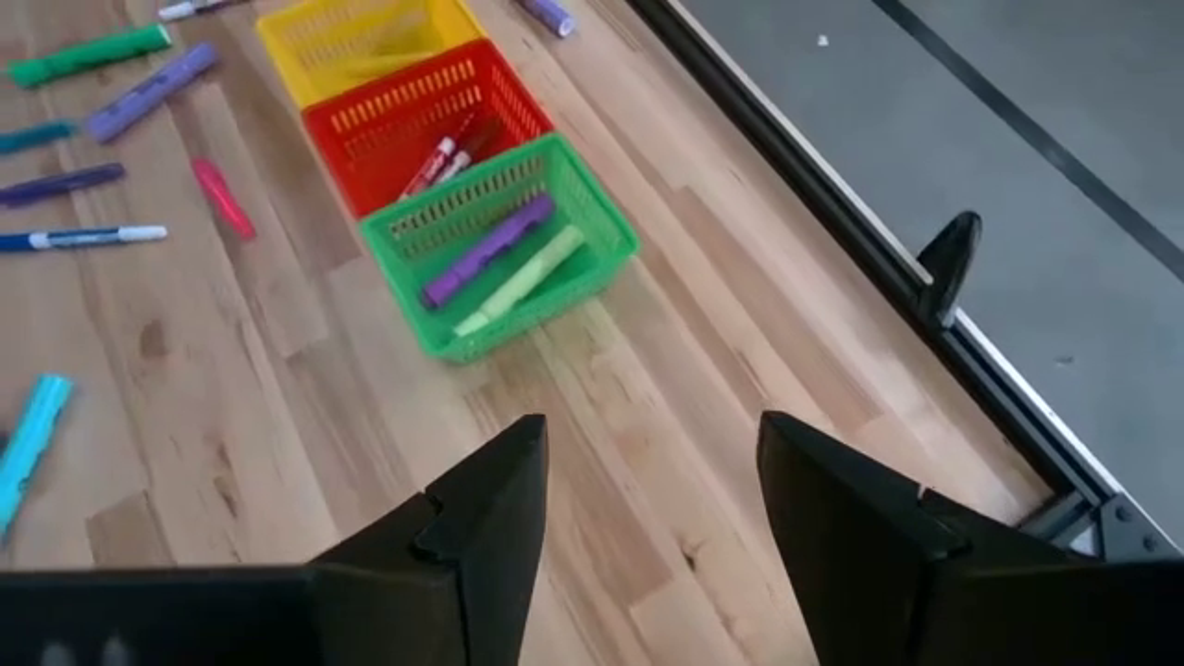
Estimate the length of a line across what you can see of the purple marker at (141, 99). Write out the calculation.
Physical span ~ 11.9 cm
Edges: (92, 134), (214, 49)
Span in the image = sqrt((214 - 92)**2 + (134 - 49)**2) = 149 px
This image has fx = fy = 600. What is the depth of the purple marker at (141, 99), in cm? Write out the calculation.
Distance from the camera = focal length * physical span / span in the image = 600 * 11.9 / 149 = 47.9 cm
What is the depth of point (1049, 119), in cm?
166.8
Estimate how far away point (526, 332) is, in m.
0.424
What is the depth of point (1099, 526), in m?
0.359
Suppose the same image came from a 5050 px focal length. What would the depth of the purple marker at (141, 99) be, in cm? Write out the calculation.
Distance from the camera = focal length * physical span / span in the image = 5050 * 11.9 / 149 = 403.3 cm
